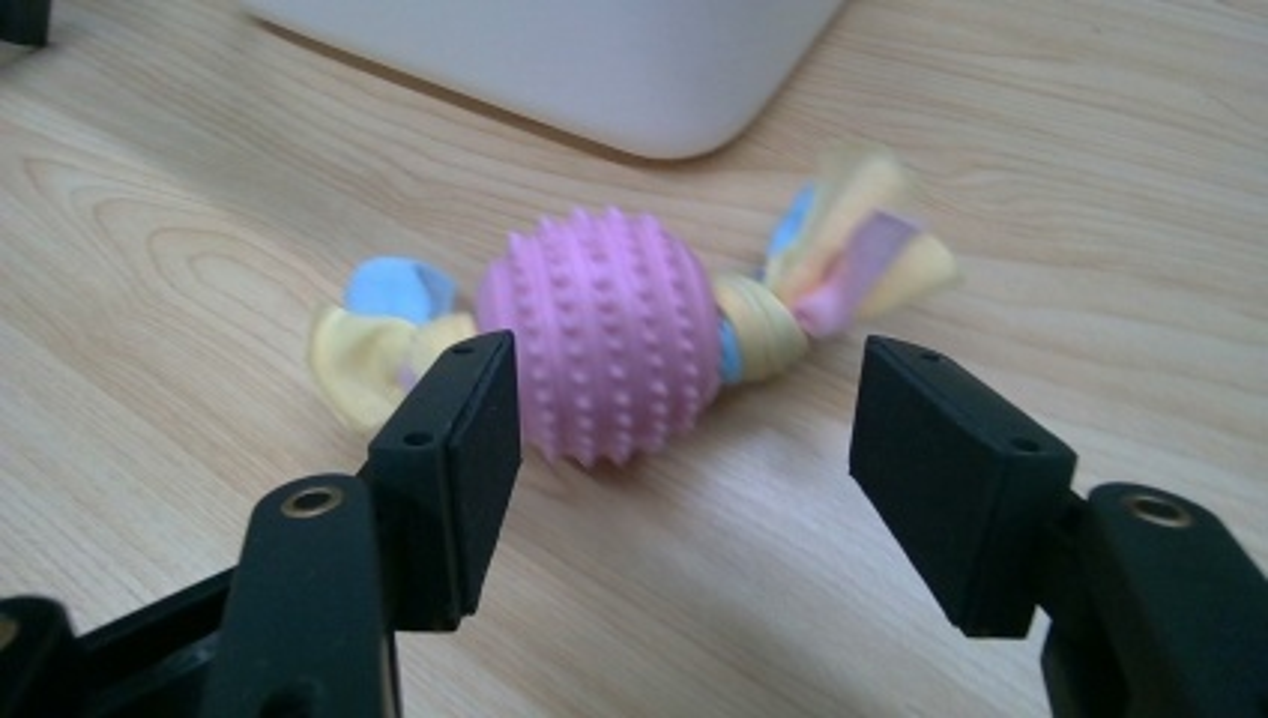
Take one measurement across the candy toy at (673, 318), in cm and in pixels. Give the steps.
Physical size ≈ 14.3 cm
Edge pixels: (331, 402), (947, 251)
Apparent size = √((947 - 331)² + (402 - 251)²) = 634 px
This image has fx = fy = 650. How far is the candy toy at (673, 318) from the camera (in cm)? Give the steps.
Depth = focal length · physical size / apparent size = 650 · 14.3 / 634 = 14.7 cm
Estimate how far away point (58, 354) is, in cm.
19.2
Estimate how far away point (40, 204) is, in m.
0.23
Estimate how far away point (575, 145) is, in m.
0.23
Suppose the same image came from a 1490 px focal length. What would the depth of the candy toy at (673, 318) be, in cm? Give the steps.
Depth = focal length · physical size / apparent size = 1490 · 14.3 / 634 = 33.6 cm
